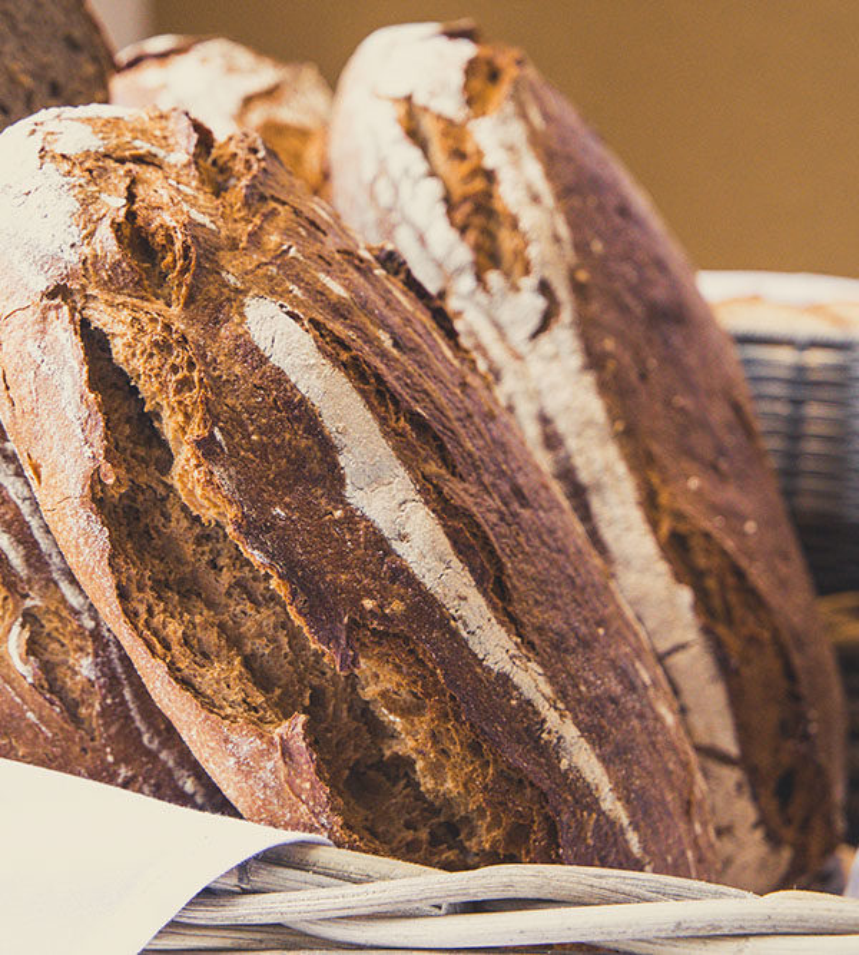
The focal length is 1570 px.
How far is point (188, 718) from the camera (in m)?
0.336
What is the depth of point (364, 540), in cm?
33.8
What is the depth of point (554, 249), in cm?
43.8
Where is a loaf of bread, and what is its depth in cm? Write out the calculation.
Pixel: (609, 404)
Endpoints: (415, 25), (831, 841)
Size in the image = sqrt((831 - 415)^2 + (841 - 25)^2) = 916 px
Real size ≈ 26.0 cm
Depth = focal length * real size / size in the image = 1570 * 26.0 / 916 = 44.6 cm
